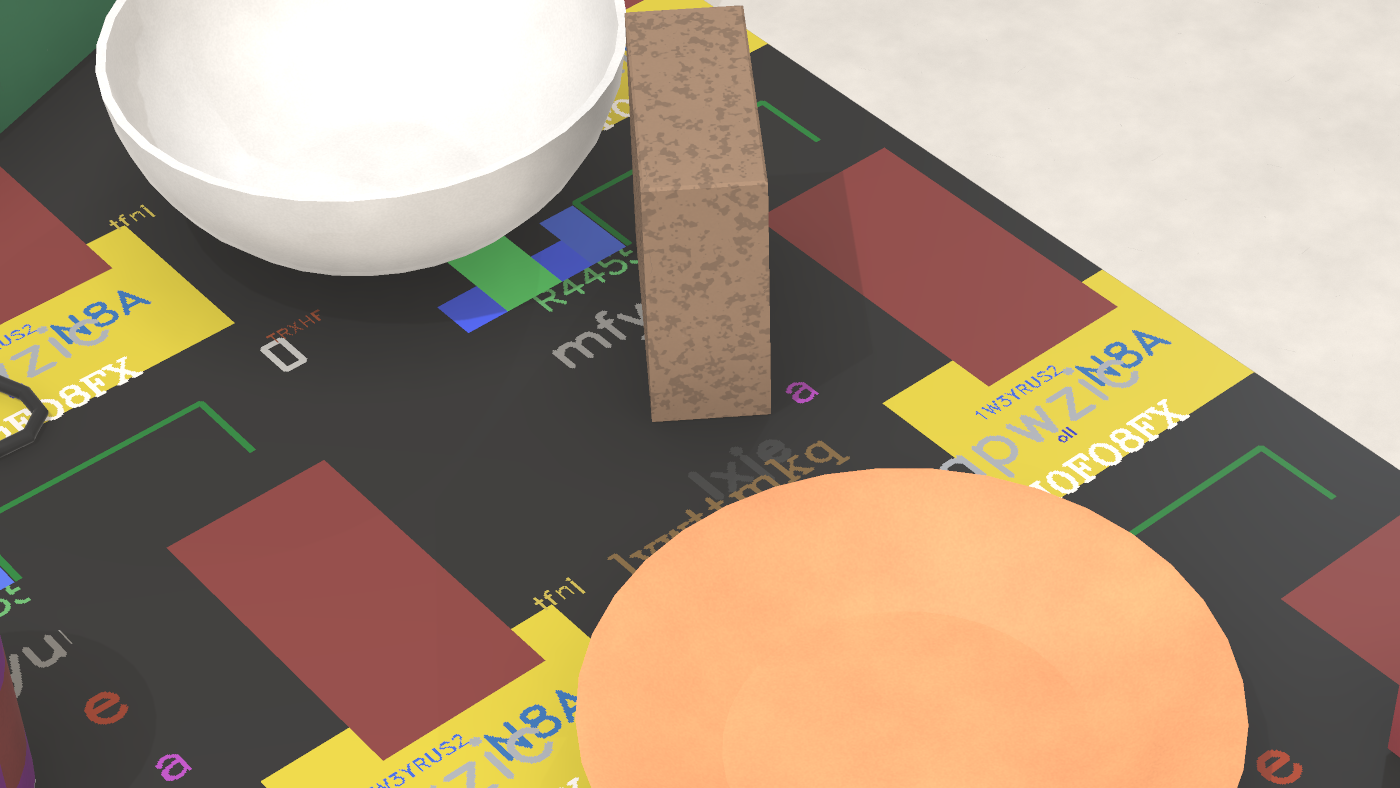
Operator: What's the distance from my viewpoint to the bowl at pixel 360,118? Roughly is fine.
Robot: 1021 mm
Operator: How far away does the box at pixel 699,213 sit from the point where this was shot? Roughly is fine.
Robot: 864 mm
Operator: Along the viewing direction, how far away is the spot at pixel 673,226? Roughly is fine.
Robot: 867 mm
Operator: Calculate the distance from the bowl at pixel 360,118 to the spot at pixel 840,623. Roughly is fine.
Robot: 274 mm
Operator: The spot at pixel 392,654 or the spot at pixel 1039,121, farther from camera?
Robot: The spot at pixel 1039,121
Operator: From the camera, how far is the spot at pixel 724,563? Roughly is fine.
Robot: 850 mm
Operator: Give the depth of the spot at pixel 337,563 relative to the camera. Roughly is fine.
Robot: 878 mm
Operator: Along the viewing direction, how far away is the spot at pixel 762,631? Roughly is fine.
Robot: 845 mm
